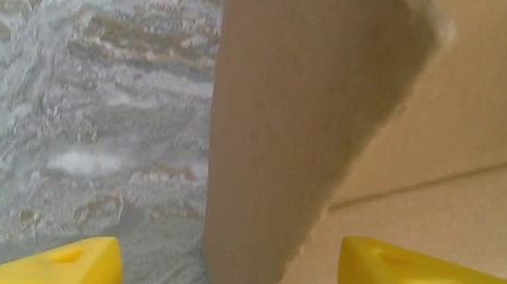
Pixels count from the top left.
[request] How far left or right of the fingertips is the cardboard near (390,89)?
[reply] 0.7 in right
